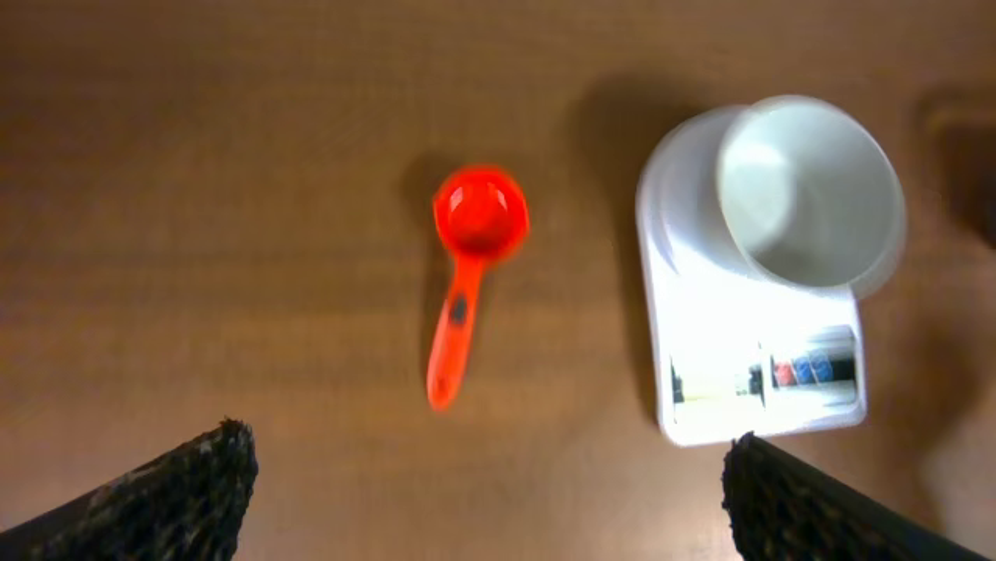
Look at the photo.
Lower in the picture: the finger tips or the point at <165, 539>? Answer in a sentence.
The point at <165, 539> is lower in the picture.
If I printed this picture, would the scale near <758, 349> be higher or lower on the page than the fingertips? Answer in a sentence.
In the picture, the scale near <758, 349> appears higher than the fingertips.
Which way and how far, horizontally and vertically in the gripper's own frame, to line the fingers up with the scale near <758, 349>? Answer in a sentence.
The alignment correction needed for the scale near <758, 349> in the end effector's frame is 17.6 cm to the right and 11.9 cm down.
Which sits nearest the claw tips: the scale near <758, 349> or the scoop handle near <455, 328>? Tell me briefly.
The nearer one: the scoop handle.
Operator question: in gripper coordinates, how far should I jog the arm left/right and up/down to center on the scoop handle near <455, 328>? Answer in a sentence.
Go 2.7 cm to the left and 9.4 cm down.
